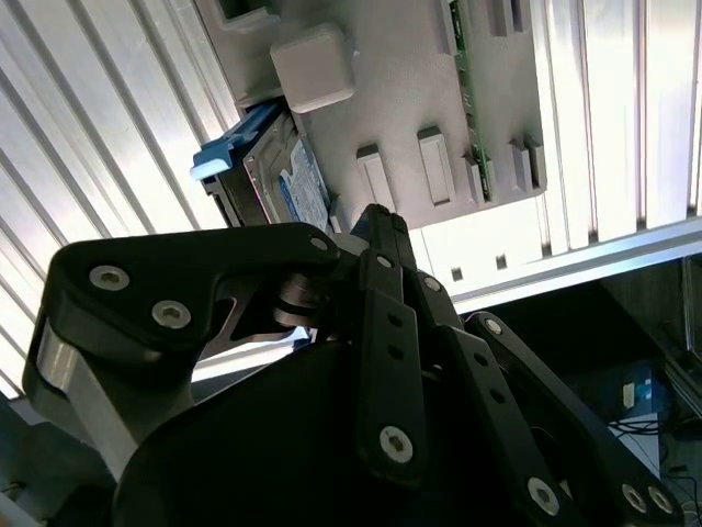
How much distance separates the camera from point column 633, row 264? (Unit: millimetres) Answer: approx. 379 mm
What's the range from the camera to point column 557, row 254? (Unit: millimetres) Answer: approx. 378 mm
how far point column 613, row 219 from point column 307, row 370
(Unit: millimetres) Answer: approx. 364 mm
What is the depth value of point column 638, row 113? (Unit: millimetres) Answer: approx. 318 mm
